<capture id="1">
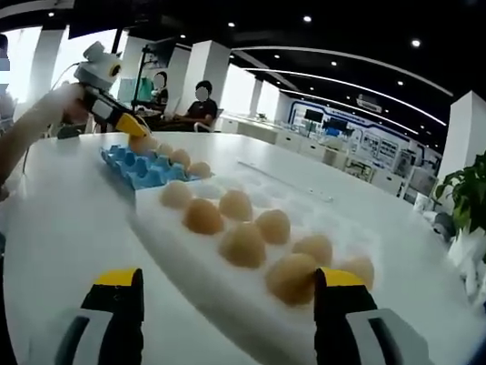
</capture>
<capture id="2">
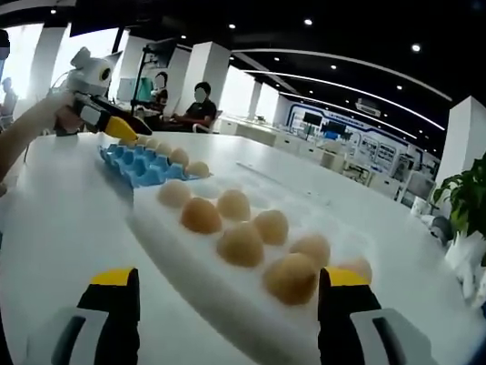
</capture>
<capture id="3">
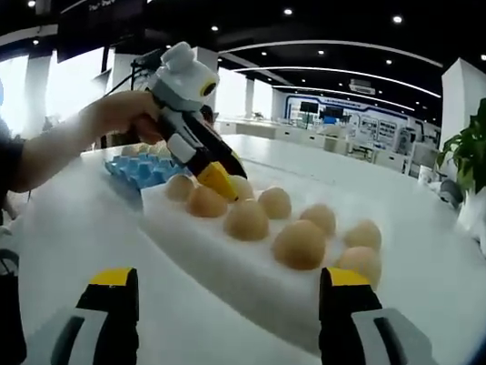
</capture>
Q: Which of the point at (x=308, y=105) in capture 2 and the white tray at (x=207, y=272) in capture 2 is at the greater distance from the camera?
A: The more distant is the point at (x=308, y=105) in capture 2.
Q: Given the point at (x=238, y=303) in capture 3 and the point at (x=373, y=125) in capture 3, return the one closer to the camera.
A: It looks like the point at (x=238, y=303) in capture 3 is nearer.
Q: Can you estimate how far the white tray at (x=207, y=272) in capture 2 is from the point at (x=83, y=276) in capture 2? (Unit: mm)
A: That's roughly 115 millimetres.
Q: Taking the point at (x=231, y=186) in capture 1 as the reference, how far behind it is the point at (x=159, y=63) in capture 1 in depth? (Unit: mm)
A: It's 1212 millimetres deeper.
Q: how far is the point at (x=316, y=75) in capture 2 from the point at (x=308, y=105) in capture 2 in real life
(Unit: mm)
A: ~1525 millimetres
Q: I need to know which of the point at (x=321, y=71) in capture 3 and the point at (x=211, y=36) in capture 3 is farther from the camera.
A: the point at (x=321, y=71) in capture 3
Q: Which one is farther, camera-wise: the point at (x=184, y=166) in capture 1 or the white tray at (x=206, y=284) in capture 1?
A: That's the point at (x=184, y=166) in capture 1.
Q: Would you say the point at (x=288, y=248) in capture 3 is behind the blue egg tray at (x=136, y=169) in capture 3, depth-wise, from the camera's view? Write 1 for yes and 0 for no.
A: 0
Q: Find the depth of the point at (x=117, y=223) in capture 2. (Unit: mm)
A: It's about 192 millimetres away.
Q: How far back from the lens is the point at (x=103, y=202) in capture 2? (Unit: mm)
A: Around 219 millimetres.
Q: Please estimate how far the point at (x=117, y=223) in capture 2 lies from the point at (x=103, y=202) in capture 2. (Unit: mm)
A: About 56 millimetres apart.
